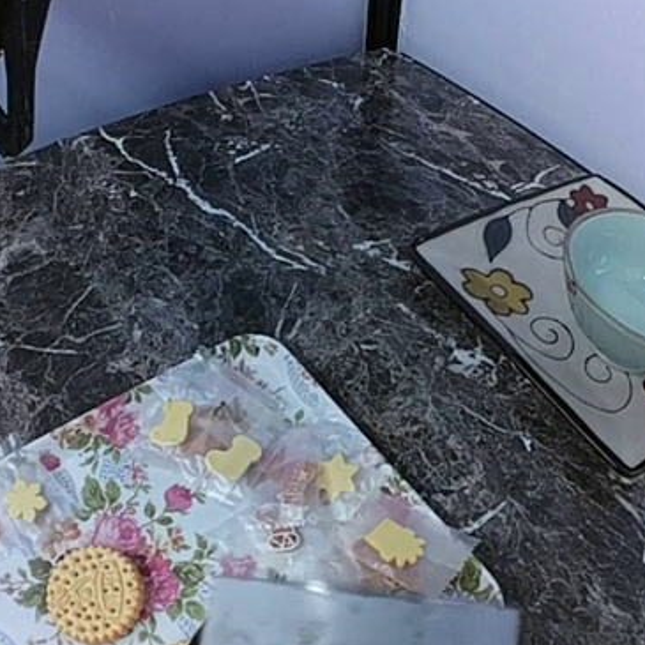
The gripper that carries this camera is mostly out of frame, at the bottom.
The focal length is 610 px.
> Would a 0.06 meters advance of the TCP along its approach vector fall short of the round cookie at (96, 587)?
Yes.
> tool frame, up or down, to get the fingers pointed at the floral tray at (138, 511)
Down.
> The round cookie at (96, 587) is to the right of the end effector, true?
No.
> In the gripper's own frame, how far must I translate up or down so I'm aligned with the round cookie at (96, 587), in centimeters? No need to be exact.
Down: 13 centimeters.
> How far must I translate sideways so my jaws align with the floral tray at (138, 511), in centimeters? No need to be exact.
Left: 10 centimeters.
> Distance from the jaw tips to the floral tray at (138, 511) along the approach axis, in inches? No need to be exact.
6 inches.
